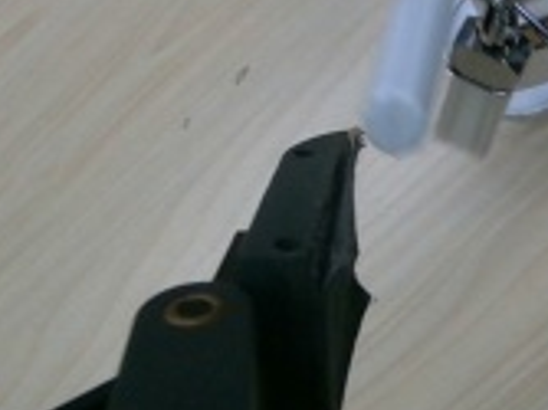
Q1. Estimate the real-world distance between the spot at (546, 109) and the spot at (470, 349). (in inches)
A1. 3.9 inches

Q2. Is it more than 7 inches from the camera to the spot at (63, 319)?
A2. Yes

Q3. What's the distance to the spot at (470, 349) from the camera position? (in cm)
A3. 28.0 centimetres

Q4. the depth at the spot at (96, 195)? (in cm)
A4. 34.3 centimetres

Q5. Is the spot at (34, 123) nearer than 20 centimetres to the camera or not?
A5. No

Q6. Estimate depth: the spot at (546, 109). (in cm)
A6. 25.4 centimetres

